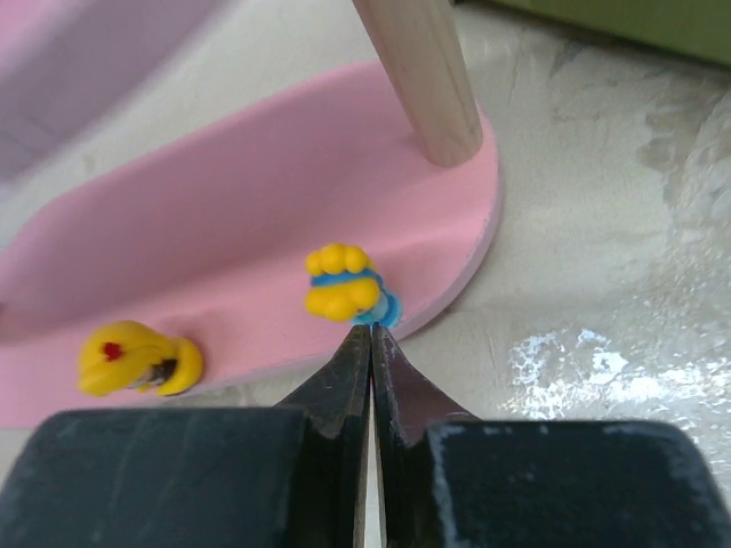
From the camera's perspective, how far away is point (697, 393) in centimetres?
17.7

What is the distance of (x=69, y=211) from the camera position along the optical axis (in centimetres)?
33.2

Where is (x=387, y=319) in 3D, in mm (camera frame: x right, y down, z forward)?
(6, 17, 200)

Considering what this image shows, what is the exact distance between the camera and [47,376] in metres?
0.28

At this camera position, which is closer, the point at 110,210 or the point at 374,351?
the point at 374,351

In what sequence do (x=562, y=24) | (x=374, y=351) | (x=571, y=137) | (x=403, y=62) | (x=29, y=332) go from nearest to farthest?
1. (x=374, y=351)
2. (x=403, y=62)
3. (x=571, y=137)
4. (x=562, y=24)
5. (x=29, y=332)

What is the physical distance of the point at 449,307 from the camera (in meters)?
0.23

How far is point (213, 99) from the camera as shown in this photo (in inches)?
14.23

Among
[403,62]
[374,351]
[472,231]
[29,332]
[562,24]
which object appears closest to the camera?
[374,351]

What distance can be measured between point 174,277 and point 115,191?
0.10 meters

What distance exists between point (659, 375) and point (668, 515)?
18.5 centimetres

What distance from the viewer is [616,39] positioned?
243 mm

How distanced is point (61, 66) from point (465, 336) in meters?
0.19

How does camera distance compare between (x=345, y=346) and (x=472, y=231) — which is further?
(x=472, y=231)

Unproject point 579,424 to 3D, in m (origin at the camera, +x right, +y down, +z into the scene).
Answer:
(0.015, 0.011, 0.033)

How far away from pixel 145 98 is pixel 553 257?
37.9cm

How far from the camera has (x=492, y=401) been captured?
20.5cm

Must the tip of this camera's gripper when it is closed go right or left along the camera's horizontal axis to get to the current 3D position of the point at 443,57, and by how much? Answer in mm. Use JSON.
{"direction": "right", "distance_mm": 27}

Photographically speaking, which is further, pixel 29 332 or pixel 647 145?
pixel 29 332

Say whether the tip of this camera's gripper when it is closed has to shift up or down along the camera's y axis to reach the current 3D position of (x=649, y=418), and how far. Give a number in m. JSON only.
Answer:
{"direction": "down", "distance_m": 0.038}

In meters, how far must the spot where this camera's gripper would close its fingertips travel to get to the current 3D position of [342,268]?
0.03

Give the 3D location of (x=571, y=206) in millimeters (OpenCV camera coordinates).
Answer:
(98, -37, 222)

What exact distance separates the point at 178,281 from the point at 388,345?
18.8 cm

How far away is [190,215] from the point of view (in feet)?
0.92

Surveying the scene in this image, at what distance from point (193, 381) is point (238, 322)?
0.121ft

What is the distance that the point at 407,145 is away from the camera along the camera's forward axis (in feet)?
0.77

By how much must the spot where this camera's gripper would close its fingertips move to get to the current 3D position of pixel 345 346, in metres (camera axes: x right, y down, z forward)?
(-0.006, 0.000, -0.029)
